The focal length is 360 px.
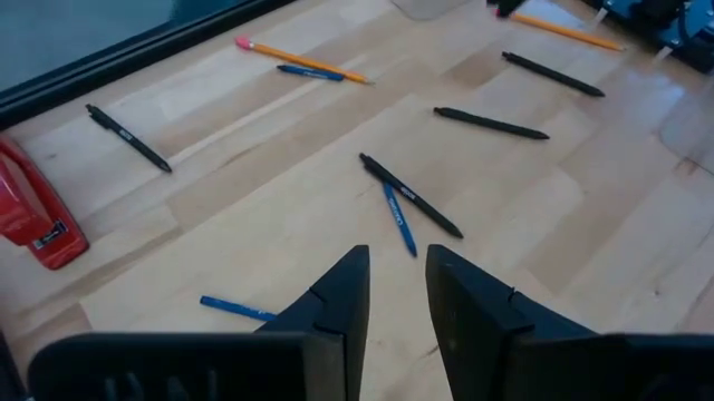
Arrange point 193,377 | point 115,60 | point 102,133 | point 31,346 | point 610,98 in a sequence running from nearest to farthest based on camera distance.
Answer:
point 193,377, point 31,346, point 102,133, point 115,60, point 610,98

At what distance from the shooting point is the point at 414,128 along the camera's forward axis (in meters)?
0.44

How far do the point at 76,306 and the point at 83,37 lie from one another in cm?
43.3

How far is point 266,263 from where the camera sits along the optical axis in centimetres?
35.3

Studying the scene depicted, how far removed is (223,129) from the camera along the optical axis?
1.394 ft

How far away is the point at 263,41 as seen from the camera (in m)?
0.50

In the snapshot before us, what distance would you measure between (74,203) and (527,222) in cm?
47.9

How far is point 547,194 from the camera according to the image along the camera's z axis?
0.41 meters

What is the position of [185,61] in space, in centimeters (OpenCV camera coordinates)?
(-22.9, -18.6, 47.1)

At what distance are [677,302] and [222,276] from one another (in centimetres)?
45.3

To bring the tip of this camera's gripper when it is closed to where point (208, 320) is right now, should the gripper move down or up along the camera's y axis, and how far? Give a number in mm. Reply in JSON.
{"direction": "down", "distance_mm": 87}

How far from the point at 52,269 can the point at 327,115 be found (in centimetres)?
32.0

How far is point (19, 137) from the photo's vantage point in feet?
1.32

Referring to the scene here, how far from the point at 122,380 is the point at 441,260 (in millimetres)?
75

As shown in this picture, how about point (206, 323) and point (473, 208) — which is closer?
point (206, 323)

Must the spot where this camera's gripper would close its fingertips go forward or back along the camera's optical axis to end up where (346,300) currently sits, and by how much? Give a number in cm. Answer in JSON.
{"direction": "back", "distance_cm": 3.5}

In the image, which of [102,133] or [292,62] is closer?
[102,133]

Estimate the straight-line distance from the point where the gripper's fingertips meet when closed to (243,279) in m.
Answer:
0.27

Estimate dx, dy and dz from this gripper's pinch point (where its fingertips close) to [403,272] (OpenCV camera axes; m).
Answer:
(0.032, 0.049, 0.248)

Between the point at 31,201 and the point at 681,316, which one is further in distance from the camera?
the point at 681,316

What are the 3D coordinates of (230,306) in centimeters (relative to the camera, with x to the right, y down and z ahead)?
(-11.9, 9.4, 32.8)

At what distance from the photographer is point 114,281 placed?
1.105 feet

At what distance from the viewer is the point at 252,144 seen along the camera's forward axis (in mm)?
417

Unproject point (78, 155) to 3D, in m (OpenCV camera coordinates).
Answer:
(-0.313, -0.054, 0.397)

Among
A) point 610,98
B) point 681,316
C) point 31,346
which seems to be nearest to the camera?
point 31,346

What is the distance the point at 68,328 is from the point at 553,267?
462mm

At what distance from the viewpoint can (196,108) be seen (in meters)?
0.44
